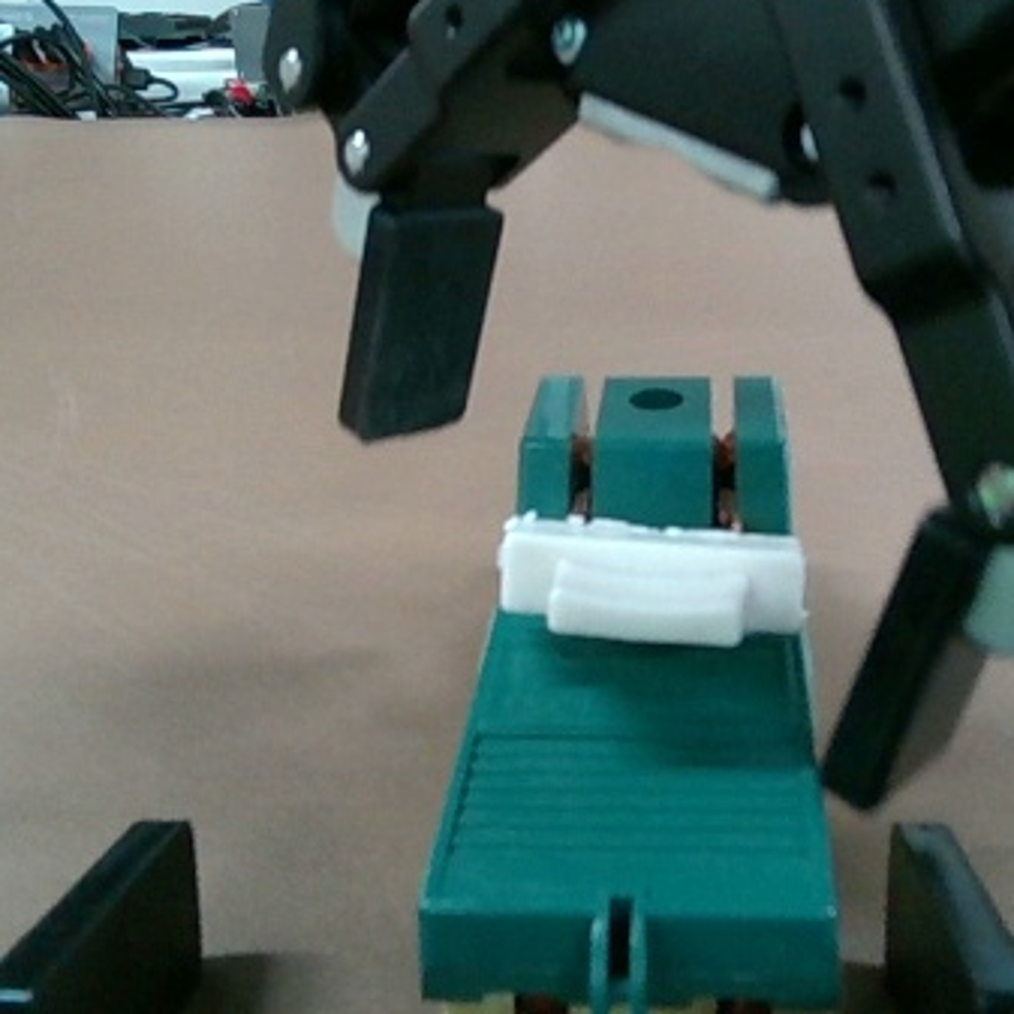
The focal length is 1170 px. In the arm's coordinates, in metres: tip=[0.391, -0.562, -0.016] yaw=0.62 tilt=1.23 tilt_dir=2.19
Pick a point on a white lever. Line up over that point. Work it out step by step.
White lever: pixel (657, 576)
Spot straight below the gripper: (547, 890)
Offset right in the image ≈ 0.015 m
Offset up in the image ≈ -0.002 m
Image right, in the arm's axes = (cos(yaw), sin(yaw)) = (cos(0.62), sin(0.62)) = (0.814, 0.581)
Image up, in the arm's axes = (-sin(yaw), cos(yaw)) = (-0.581, 0.814)
Move = offset right * image right + offset up * image up = 0.015 * (0.814, 0.581) + (-0.002) * (-0.581, 0.814) = (0.013, 0.007) m
New position = tip + move = (0.391, -0.562) + (0.013, 0.007) = (0.404, -0.555) m
Distance to move = sqrt(0.013^2 + 0.007^2) = 0.015 m
Lined up before moving (within 0.02 m)? 0.015 < 0.02, so yes
